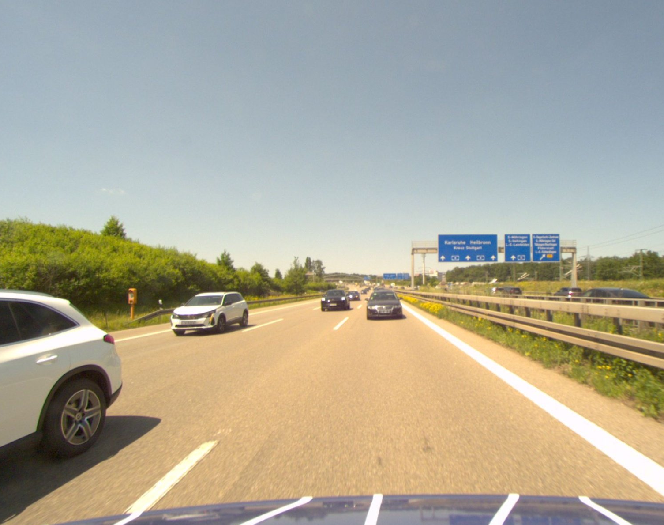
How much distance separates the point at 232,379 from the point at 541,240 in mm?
59511

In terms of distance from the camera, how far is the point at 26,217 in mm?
37326

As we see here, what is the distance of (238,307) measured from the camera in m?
18.2

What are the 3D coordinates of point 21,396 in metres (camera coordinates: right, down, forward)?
(-2.53, 1.12, 3.60)

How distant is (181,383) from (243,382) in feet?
3.82

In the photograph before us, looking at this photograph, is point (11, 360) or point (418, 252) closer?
point (11, 360)

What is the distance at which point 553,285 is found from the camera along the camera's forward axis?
7094 cm

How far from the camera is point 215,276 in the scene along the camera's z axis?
5504 centimetres

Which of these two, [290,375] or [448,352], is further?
[448,352]

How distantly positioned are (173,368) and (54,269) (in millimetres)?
24818

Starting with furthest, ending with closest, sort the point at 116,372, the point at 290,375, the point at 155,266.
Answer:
the point at 155,266 > the point at 290,375 > the point at 116,372

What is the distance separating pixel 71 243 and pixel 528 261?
2151 inches

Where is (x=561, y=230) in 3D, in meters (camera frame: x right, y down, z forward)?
(34.39, -4.81, 56.35)

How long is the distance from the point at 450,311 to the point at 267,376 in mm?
12037

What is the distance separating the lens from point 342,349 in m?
11.1

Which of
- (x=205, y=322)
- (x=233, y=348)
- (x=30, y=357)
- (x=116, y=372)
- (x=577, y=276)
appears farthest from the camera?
(x=577, y=276)

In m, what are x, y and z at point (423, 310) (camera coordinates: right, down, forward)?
(6.41, 3.25, 26.54)

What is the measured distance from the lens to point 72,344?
4.38 m

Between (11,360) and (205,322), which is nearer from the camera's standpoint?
(11,360)

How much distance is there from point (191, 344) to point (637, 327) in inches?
497

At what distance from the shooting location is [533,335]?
27.7 ft

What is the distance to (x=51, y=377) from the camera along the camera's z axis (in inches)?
153

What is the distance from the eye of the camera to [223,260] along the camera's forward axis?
210ft
